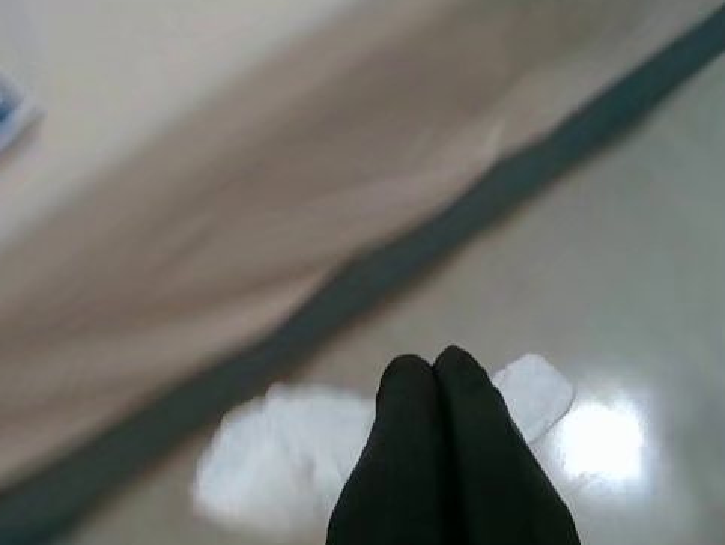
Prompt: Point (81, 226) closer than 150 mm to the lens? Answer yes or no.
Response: No

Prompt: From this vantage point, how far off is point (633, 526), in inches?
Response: About 23.0 in

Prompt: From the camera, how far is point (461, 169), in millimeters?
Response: About 462 mm

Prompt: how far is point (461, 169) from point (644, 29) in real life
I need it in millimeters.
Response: About 184 mm

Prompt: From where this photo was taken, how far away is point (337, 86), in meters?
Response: About 0.328 m

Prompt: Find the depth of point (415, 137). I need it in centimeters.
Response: About 40.1 cm

